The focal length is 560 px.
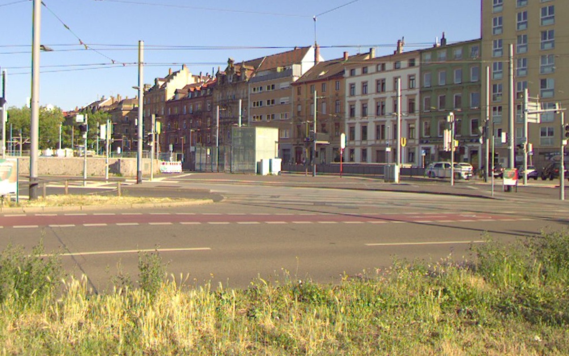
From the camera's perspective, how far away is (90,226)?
10446mm

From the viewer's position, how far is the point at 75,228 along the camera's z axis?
392 inches

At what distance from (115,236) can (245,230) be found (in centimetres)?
270

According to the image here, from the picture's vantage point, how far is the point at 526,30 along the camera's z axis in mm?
71965

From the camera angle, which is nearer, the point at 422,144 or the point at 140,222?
the point at 140,222

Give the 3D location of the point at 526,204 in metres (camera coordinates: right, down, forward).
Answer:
(7.87, 0.81, 20.40)

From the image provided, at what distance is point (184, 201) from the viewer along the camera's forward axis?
16.4m

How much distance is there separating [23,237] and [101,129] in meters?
21.7

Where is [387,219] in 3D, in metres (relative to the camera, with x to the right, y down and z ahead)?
(2.36, 0.94, 13.96)

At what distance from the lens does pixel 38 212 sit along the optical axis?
466 inches

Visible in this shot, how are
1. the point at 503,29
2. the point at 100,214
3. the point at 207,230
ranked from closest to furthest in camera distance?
the point at 207,230 → the point at 100,214 → the point at 503,29

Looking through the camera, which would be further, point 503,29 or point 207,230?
point 503,29

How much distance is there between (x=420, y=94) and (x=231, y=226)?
7610 centimetres

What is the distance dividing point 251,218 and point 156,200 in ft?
13.4

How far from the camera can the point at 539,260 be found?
7.81 m

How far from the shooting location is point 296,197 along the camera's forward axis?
20685 millimetres

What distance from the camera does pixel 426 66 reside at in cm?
8268

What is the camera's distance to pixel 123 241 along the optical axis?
29.4ft

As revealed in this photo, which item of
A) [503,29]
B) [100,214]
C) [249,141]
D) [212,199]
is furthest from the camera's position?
[503,29]

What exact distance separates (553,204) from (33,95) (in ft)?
57.5

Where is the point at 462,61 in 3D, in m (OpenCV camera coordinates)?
(23.10, -14.96, 78.48)

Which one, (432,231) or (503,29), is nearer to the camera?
(432,231)

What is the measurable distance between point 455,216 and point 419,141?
70.2 meters
